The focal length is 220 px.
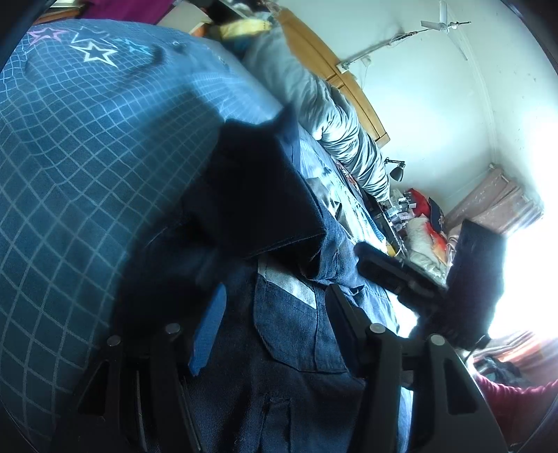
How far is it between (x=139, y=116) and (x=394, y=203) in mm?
2144

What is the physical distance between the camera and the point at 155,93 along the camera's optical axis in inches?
6.62

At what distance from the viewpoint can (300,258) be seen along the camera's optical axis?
19.2 centimetres

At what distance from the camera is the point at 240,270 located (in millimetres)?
146

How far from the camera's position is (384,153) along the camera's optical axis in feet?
6.178

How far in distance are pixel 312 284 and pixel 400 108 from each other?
7.062ft

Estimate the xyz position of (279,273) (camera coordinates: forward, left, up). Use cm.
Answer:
(17.6, -0.2, -3.1)

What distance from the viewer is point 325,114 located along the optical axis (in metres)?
1.007

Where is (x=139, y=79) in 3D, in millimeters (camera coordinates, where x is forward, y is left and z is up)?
(153, 150, 169)

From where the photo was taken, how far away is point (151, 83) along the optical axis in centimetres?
16.9

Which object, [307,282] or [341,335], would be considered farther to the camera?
[307,282]

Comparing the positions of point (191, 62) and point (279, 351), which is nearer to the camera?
point (279, 351)

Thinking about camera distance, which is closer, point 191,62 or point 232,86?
point 191,62

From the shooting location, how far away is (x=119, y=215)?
3.89 inches

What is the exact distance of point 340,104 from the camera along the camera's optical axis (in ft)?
3.556

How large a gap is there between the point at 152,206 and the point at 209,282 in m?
0.061

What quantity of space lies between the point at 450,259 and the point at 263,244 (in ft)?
7.186

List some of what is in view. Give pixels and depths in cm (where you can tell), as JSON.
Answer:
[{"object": "small dark blue denim garment", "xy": [293, 324], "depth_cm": 15.5}, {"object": "wooden headboard", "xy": [328, 59], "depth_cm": 127.9}, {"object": "blue grid-patterned sheet", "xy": [77, 146]}, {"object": "grey quilt", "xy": [335, 122], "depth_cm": 106.0}]
